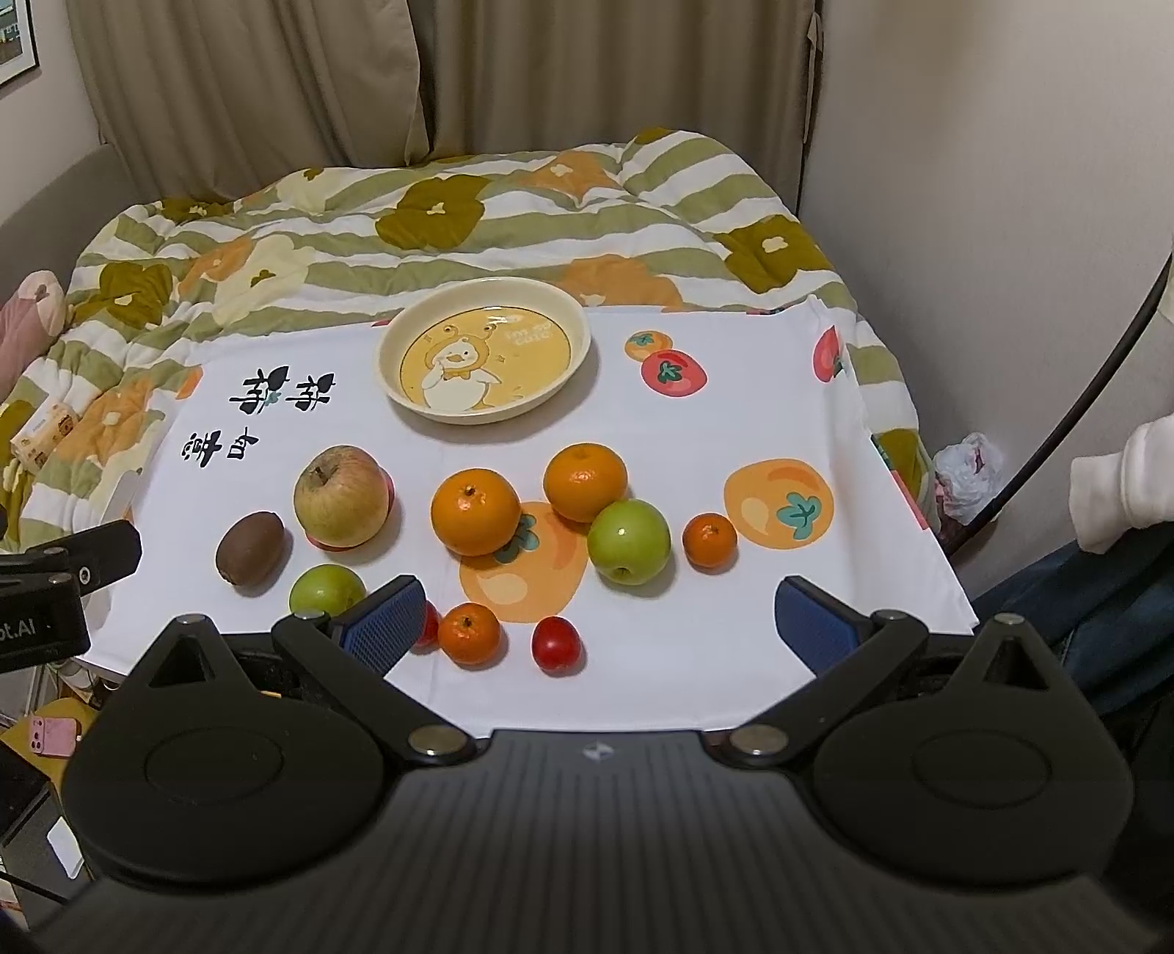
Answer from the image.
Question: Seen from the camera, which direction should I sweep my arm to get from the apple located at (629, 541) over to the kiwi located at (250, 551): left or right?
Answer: Left

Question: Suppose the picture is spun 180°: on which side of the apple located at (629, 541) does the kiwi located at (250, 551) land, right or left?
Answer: Right

